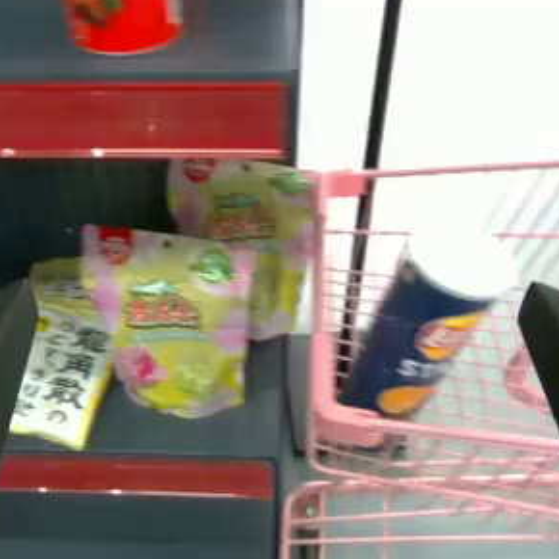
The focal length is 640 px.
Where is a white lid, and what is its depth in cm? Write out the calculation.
Position in the image: (463, 259)
Edge pixels: (410, 258), (517, 270)
Size in pixels = sqrt((517 - 410)^2 + (270 - 258)^2) = 108 px
Physical size ≈ 7.0 cm
Depth = focal length * physical size / size in pixels = 640 * 7.0 / 108 = 41.5 cm
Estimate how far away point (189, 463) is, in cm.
66.4
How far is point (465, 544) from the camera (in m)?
1.13
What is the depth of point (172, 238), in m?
0.60
